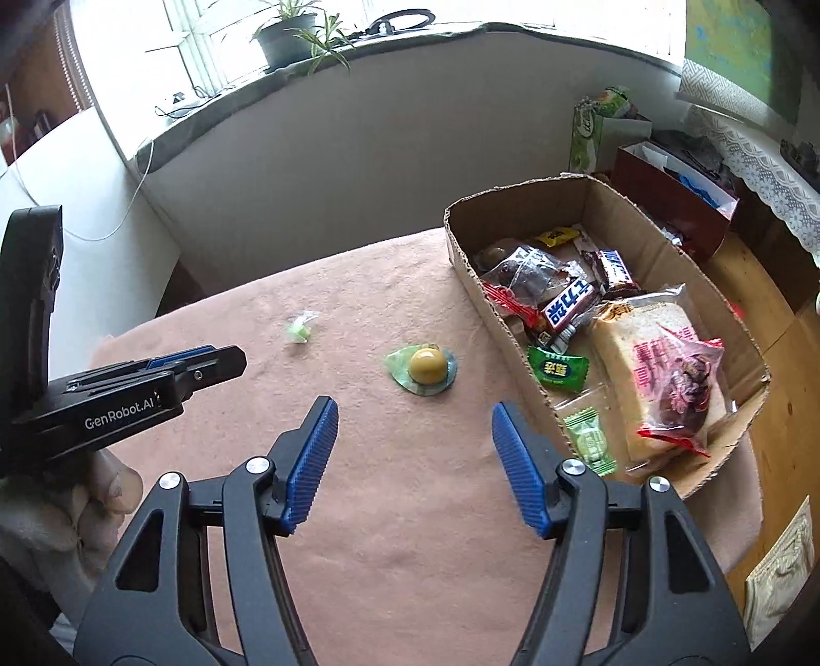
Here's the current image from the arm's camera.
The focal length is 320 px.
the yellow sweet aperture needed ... 2.9 cm
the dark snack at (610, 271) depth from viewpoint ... 21.8 cm
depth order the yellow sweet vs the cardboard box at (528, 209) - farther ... the cardboard box
